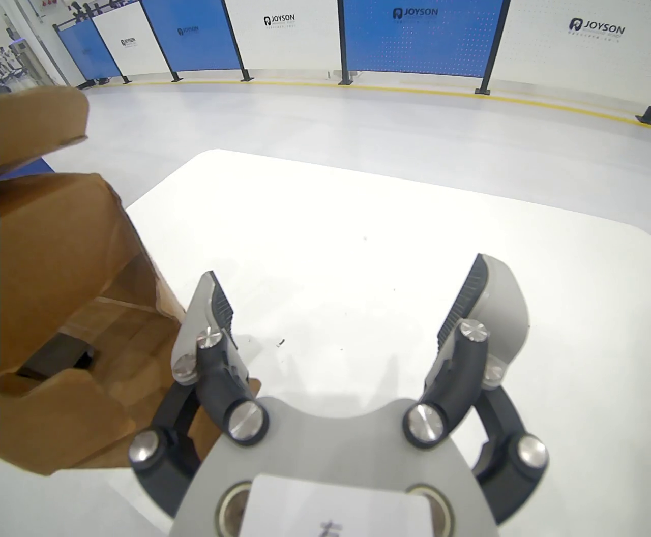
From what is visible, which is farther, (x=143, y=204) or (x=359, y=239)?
(x=143, y=204)

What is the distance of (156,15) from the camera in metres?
2.966

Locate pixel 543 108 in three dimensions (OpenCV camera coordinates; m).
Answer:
(1.955, -1.354, 2.160)

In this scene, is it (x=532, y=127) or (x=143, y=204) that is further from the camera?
(x=532, y=127)

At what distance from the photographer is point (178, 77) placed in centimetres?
363.0

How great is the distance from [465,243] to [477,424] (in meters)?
0.254

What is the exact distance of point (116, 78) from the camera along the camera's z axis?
393.1 cm

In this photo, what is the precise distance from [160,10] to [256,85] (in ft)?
5.606

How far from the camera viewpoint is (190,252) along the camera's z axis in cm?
41.8

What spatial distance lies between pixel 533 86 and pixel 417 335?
10.289ft

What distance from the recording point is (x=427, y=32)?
225.7 cm

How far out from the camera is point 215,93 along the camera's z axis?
3.059 meters

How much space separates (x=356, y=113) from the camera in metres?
2.325

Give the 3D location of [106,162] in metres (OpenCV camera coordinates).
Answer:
(-2.178, -0.877, 2.175)

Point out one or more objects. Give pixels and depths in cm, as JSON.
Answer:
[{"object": "white round-cornered table", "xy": [386, 213], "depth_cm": 45.2}]

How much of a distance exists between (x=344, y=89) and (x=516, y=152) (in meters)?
1.964

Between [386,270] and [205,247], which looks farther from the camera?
[205,247]

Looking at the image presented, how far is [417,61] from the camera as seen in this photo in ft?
8.135
